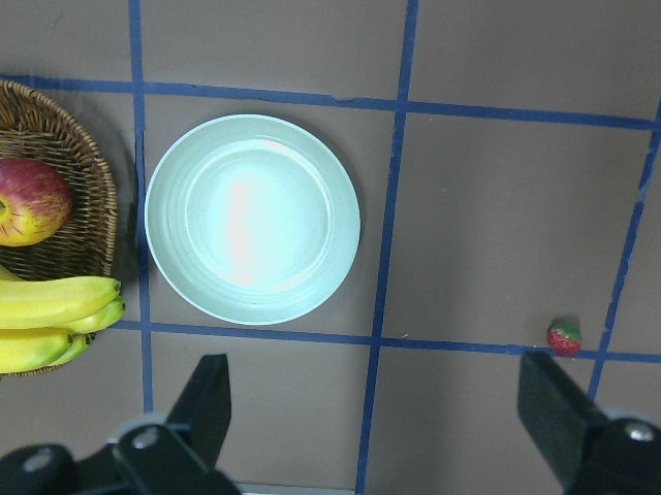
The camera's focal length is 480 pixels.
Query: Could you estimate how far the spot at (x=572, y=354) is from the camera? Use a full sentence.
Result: In this image, the depth of the spot at (x=572, y=354) is roughly 48.8 cm.
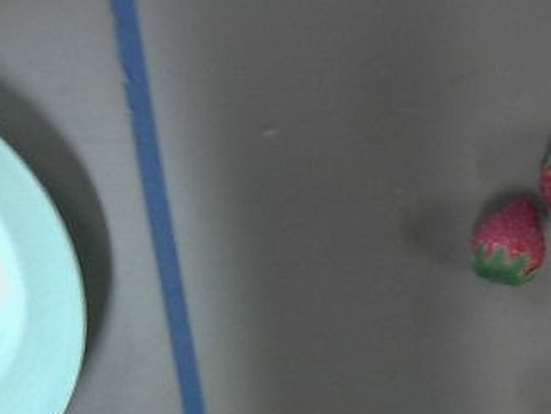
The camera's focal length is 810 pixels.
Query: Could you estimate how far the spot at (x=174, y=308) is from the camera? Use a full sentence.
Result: In this image, the depth of the spot at (x=174, y=308) is roughly 35.9 cm.
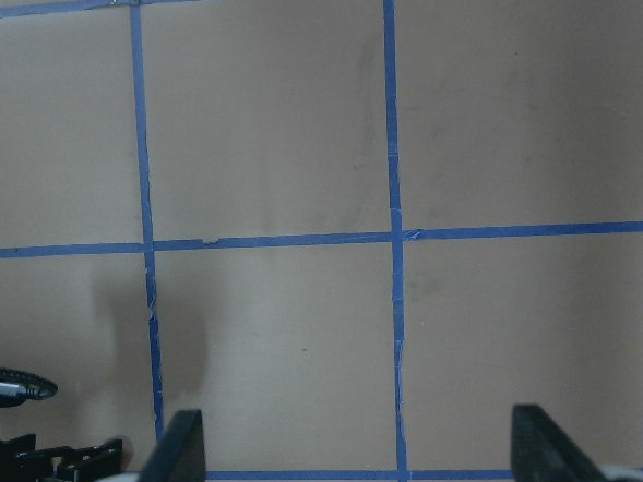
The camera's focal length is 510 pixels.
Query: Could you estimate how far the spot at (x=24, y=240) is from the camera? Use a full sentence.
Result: In this image, the depth of the spot at (x=24, y=240) is roughly 50.5 cm.
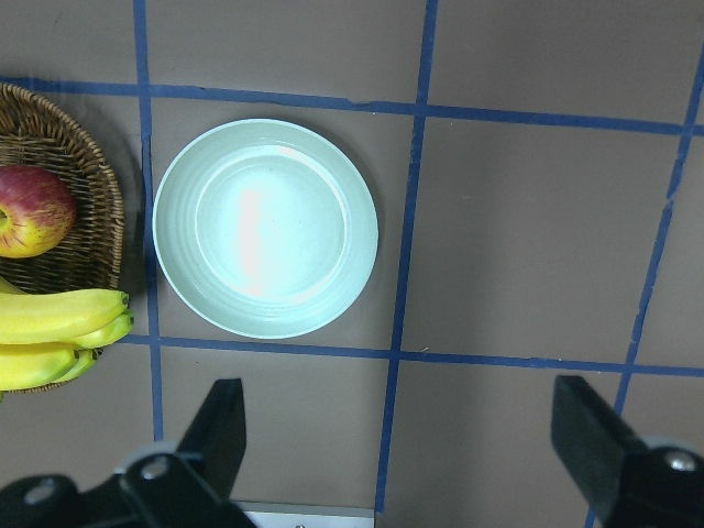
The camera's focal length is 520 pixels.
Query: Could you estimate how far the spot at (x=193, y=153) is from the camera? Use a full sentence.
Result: In this image, the depth of the spot at (x=193, y=153) is roughly 43.5 cm.
